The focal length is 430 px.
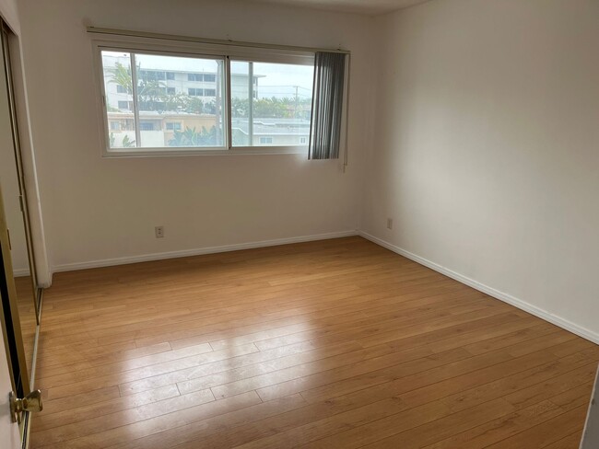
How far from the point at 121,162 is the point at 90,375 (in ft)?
7.08

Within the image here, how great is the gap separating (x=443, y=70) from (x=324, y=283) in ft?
7.32

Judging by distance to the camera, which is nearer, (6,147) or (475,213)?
(6,147)

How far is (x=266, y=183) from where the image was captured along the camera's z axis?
183 inches

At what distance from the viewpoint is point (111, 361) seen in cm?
257

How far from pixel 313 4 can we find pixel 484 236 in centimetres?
275

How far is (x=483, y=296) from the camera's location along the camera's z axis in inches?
143

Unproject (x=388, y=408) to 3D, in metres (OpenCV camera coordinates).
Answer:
(0.46, 0.95, 2.22)

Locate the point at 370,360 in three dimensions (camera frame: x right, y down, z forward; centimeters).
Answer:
(44, 84, 265)

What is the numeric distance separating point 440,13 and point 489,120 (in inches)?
45.7

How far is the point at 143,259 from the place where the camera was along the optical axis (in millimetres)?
4262

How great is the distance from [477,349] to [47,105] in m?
3.86

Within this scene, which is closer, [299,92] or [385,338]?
[385,338]

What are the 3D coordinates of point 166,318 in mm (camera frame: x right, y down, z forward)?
(-970, 688, 3119)

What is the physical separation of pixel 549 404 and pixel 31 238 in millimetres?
3651

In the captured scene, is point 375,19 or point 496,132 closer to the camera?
point 496,132

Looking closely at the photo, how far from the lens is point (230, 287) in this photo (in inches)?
146

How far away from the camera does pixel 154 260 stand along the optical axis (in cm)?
429

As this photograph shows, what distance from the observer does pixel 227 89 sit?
4.23 m

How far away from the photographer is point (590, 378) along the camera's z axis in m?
2.49

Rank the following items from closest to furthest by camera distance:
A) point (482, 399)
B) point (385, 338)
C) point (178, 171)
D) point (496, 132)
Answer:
1. point (482, 399)
2. point (385, 338)
3. point (496, 132)
4. point (178, 171)

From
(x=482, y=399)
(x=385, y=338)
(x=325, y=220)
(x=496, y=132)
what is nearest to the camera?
(x=482, y=399)

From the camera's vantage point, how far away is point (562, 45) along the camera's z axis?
293 cm
